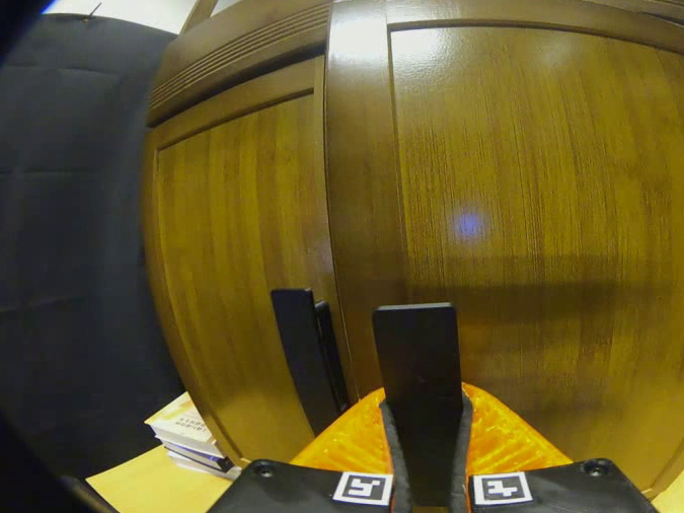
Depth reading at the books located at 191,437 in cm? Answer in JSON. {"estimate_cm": 38.5}
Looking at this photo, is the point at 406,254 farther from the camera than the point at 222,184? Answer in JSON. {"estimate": false}
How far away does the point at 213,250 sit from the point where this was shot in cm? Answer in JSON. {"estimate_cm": 27.6}
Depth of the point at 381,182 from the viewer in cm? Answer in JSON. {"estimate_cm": 14.9}
